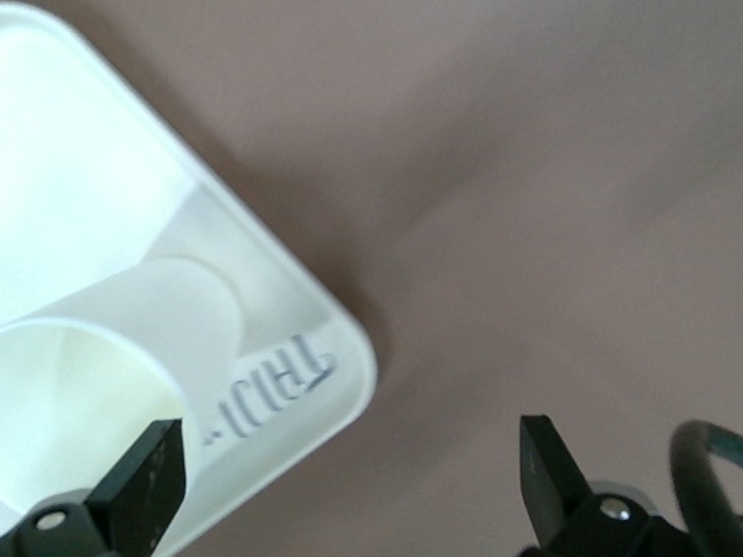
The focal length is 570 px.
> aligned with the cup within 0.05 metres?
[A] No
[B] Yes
[A]
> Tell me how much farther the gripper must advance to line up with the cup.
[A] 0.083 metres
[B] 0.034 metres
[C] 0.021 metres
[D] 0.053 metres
[B]
